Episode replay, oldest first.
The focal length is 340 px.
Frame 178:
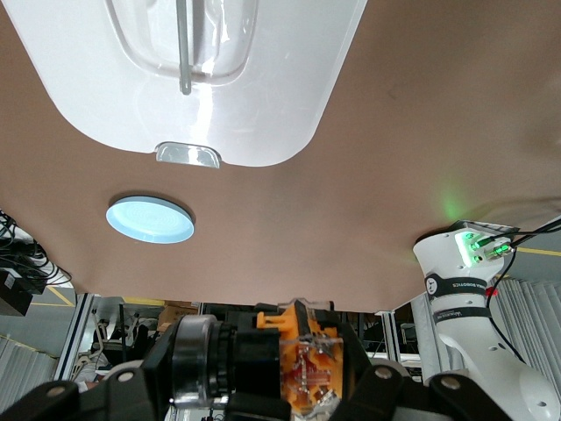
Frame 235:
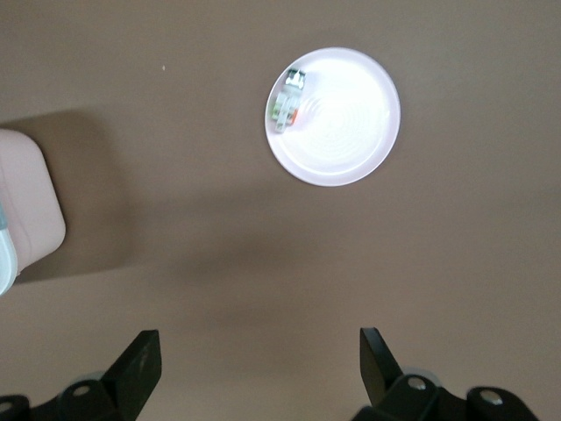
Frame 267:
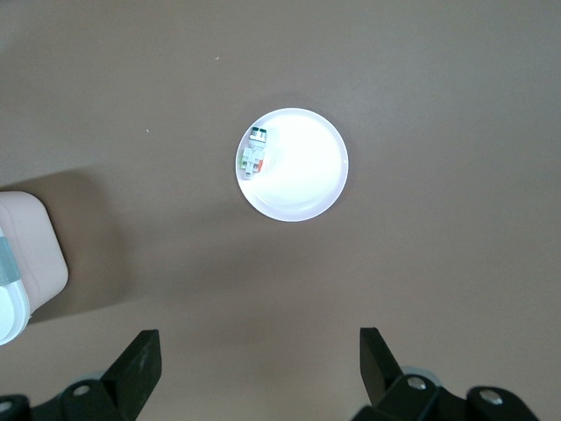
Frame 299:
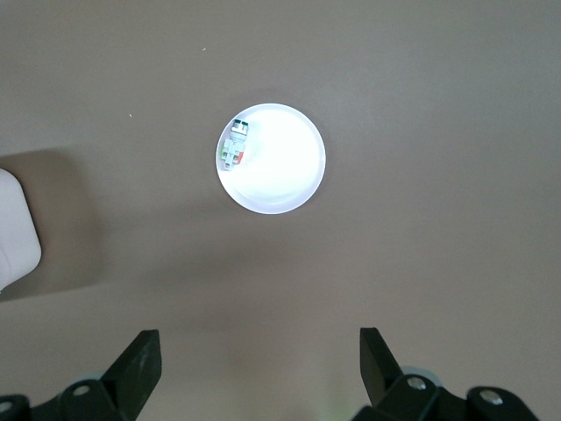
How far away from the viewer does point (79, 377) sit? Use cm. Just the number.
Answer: 66.9
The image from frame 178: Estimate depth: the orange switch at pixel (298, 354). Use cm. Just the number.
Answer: 12.7
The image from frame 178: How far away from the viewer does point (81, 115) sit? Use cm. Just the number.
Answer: 29.9
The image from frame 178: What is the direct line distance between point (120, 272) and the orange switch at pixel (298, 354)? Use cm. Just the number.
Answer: 101.0
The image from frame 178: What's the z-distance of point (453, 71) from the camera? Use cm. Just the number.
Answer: 42.9
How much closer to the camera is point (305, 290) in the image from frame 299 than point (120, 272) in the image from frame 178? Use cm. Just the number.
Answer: 36.8
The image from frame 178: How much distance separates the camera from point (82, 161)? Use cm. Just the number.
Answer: 57.9
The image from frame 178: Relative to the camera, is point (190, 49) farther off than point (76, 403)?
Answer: Yep
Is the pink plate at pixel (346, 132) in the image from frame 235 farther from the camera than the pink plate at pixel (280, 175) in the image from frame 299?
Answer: Nope
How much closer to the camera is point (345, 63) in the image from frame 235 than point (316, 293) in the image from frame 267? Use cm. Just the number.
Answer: 14.8
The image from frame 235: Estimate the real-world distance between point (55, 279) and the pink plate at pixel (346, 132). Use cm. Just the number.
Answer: 54.0
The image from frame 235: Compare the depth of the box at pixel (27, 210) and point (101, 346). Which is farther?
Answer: point (101, 346)
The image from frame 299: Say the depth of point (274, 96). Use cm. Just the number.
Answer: 57.1
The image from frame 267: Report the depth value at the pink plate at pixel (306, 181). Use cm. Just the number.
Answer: 57.6
